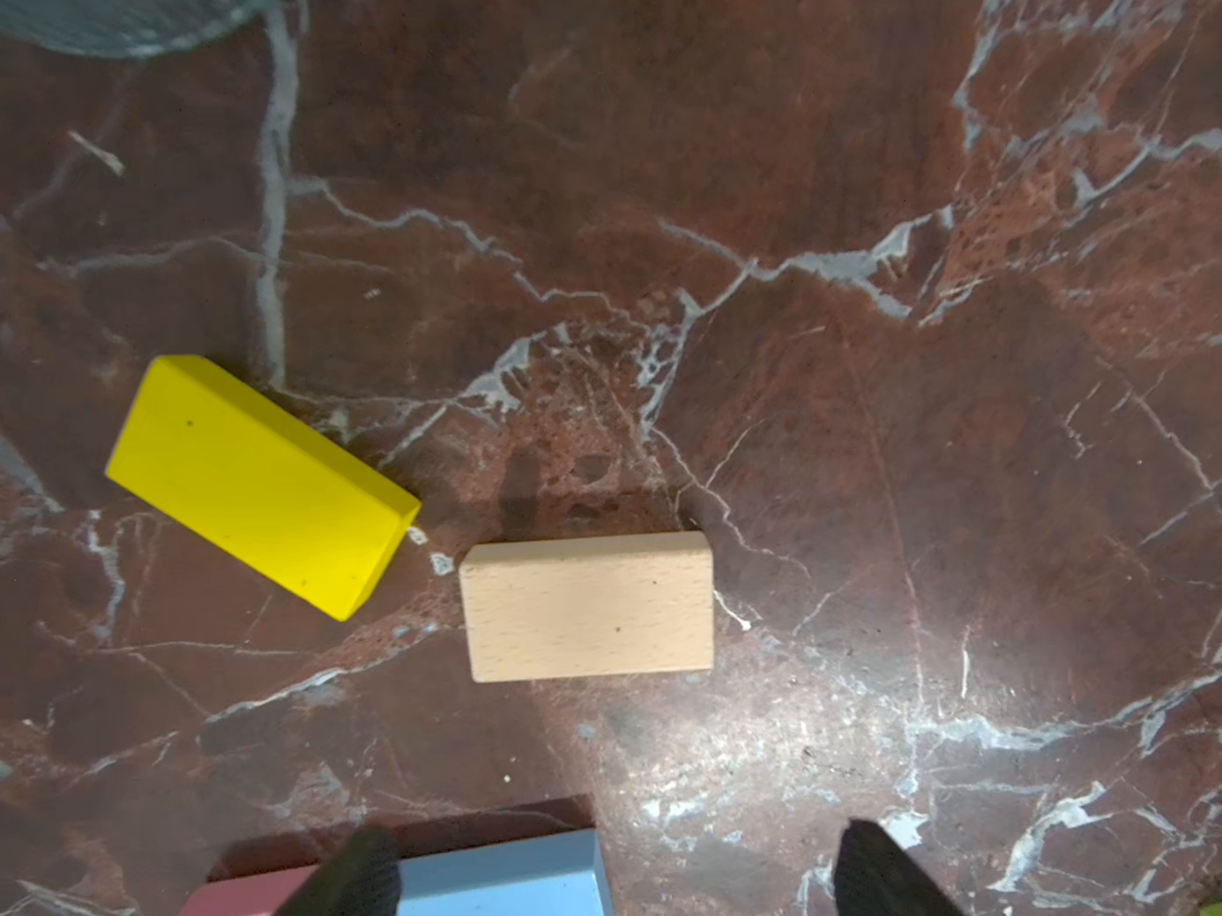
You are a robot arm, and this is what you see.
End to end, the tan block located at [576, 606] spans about 5.9 centimetres.
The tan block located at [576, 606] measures 3.1 centimetres across.
